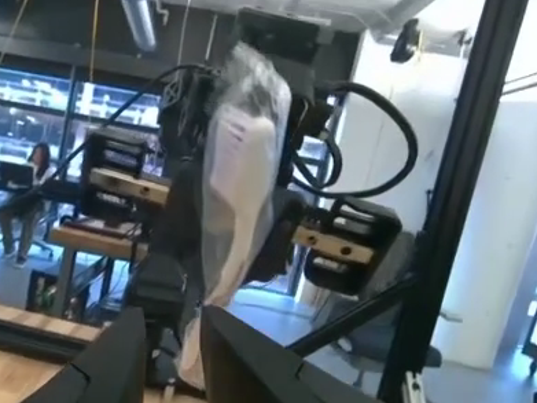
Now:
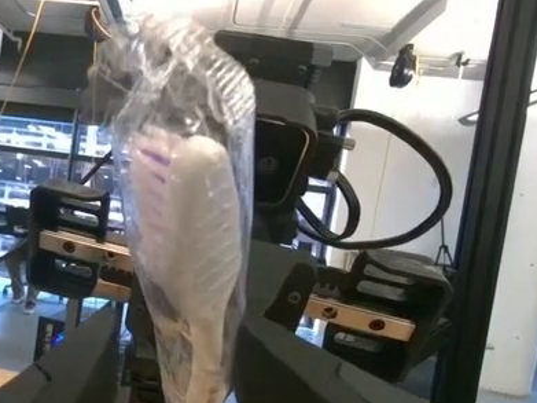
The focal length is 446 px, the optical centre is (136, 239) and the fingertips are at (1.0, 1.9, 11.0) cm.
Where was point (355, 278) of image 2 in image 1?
[332, 215]
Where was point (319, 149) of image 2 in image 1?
[314, 115]
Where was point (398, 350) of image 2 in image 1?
[361, 271]
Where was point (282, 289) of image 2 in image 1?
[279, 217]
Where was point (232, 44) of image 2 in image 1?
[251, 20]
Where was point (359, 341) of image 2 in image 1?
[331, 265]
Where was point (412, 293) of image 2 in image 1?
[374, 228]
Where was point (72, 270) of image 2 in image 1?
[111, 201]
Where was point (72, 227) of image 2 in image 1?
[115, 167]
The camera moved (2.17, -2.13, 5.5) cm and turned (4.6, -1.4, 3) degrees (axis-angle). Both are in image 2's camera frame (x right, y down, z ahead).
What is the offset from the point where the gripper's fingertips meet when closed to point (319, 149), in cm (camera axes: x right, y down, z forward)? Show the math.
Match in image 1: (314, 115)
Lens distortion: small
Corrected for the turn = (314, 115) rotated by (-4.6, 1.4, -3) degrees = (317, 143)
Parallax in y = 143 − 149 = -6 px, too small to triangulate
Depth by eye ≈ 18.9 cm
Right of the camera = (x − centre x) × depth / focal length = (319 − 136) × 18.9 / 446 = 7.8 cm
Down from the camera = (y − centre y) × depth / focal length = (149 − 239) × 18.9 / 446 = -3.8 cm
Offset = (right, down, depth) − fingertips = (7.8, -3.8, 18.9) − (1.0, 1.9, 11.0) = (6.8, -5.7, 7.9) cm
Would the fingertips close on that exact spot? no
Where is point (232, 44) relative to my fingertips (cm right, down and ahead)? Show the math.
Match in image 1: (251, 20)
Lens distortion: small
Corrected for the turn = (251, 20) rotated by (-4.6, 1.4, -3) degrees = (248, 56)
Parallax in x = 248 − 232 = 16 px
Pixels from centre = 248 − 136 = 112 px
Depth = (focal length × move right − pixels from centre × move ahead) / parallax = (446 × 2.17 − 112 × 5.5) / 16 = (967.82 − 616) / 16 = 351.82 / 16 = 22.0 cm
Right of the camera = (x − centre x) × depth / focal length = (232 − 136) × 22.0 / 446 = 4.7 cm
Down from the camera = (y − centre y) × depth / focal length = (44 − 239) × 22.0 / 446 = -9.6 cm
Offset = (right, down, depth) − fingertips = (4.7, -9.6, 22.0) − (1.0, 1.9, 11.0) = (3.7, -11.5, 11.0) cm
Would the fingertips close on that exact spot? no
